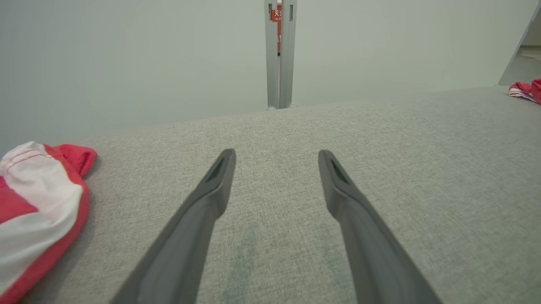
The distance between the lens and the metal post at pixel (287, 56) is 56.3 cm.
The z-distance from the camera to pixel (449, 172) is 17.4 cm.
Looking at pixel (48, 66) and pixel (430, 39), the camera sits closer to pixel (48, 66).
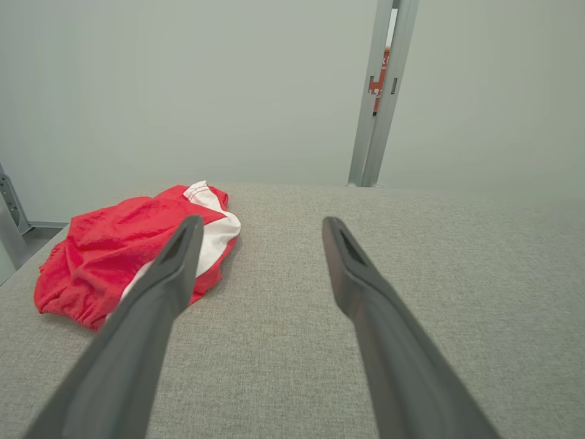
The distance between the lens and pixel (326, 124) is 72.6 cm.
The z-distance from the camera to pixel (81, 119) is 66.8 cm.
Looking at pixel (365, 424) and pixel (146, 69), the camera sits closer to pixel (365, 424).
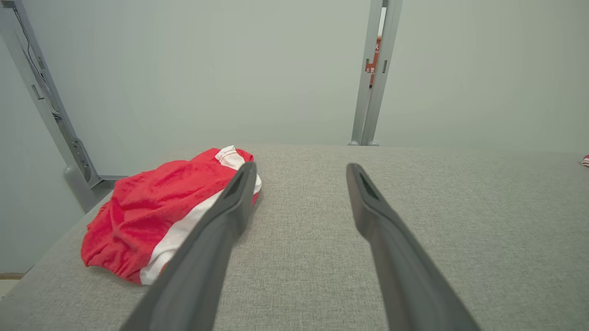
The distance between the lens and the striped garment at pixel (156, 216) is 20.2 cm.
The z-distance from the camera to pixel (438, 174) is 35.5 cm.
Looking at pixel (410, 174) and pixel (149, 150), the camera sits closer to pixel (410, 174).
